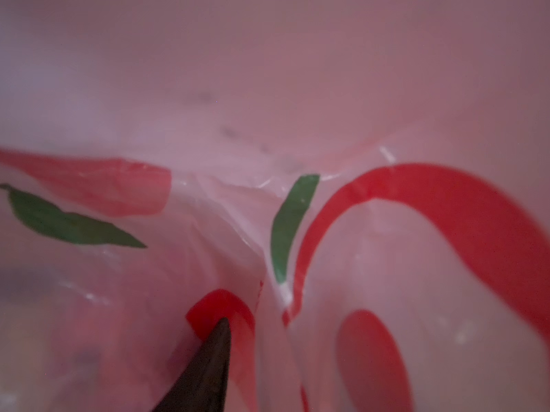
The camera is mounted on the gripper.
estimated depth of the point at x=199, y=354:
7.3 cm
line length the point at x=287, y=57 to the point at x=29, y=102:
17.3 cm
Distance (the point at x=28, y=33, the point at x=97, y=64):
5.8 cm
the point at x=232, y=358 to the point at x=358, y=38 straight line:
16.6 cm
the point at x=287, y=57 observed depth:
12.5 cm
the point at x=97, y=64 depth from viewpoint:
14.5 cm
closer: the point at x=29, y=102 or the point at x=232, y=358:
The point at x=232, y=358
